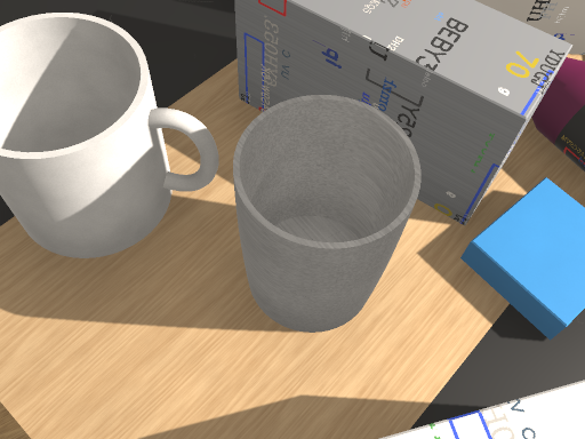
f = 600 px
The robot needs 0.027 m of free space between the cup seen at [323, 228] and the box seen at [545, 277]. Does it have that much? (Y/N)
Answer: Y
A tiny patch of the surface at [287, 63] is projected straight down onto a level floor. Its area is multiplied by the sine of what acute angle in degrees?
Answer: about 0°
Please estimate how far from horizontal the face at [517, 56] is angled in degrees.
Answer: about 0°
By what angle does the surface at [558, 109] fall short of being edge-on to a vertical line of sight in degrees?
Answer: about 24°
